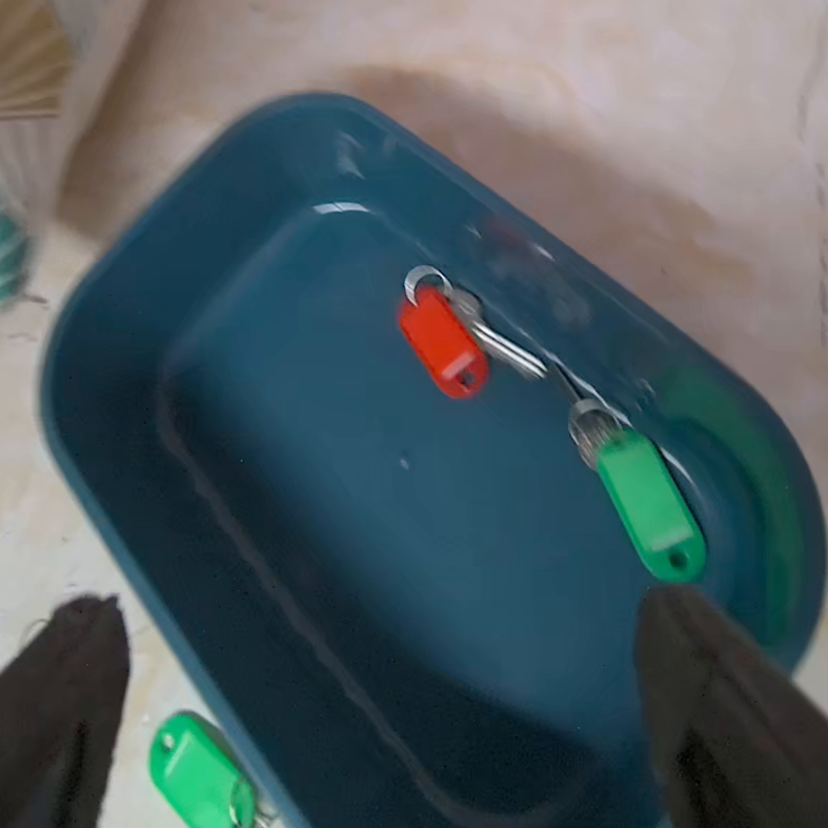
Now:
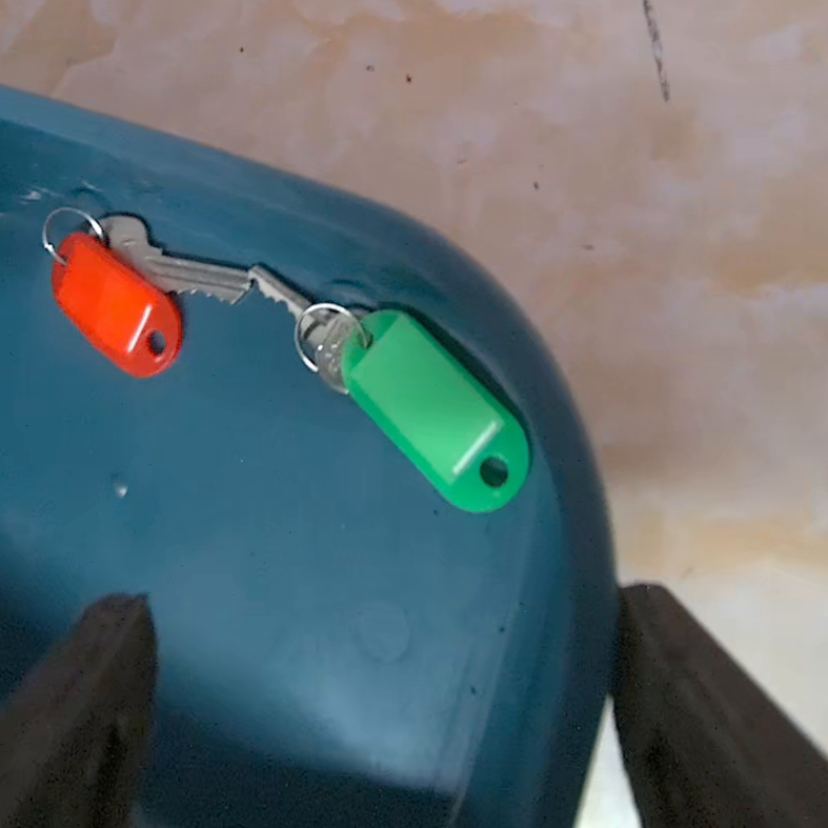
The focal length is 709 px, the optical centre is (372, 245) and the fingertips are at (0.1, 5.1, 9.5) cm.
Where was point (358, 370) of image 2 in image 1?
[606, 458]
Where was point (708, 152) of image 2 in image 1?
out of view
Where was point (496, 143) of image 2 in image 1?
[712, 330]
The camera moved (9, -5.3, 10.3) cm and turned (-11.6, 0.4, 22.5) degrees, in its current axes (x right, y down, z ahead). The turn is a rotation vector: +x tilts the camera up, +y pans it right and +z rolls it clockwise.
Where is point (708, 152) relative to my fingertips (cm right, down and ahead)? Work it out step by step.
Match in image 1: out of view, so can't triangulate
Depth by eye ≈ 14.9 cm
Right of the camera ≈ 7.1 cm
Down from the camera ≈ -1.8 cm
From the fingertips = (right, down, depth) − fingertips = (7.1, -1.8, 14.9) − (0.1, 5.1, 9.5) = (7.0, -6.9, 5.4) cm
Between the fingers? no
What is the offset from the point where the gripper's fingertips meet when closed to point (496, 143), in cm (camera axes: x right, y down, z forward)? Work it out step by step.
Match in image 1: (712, 330)
Lens distortion: small
Corrected for the turn = (712, 330) rotated by (11.6, -0.4, -22.5) degrees = (690, 52)
Disparity in x = 690 − 496 = 194 px
Pixels from centre = 690 − 372 = 318 px
Depth = (focal length × move right − pixels from centre × move ahead) / disparity = (709 × 9 − 318 × 10.3) / 194 = (6381 − 3275.4) / 194 = 3105.6 / 194 = 16.0 cm
Right of the camera ≈ 2.8 cm
Down from the camera ≈ -2.1 cm
From the fingertips = (right, down, depth) − fingertips = (2.8, -2.1, 16.0) − (0.1, 5.1, 9.5) = (2.7, -7.2, 6.5) cm
Between the fingers? no
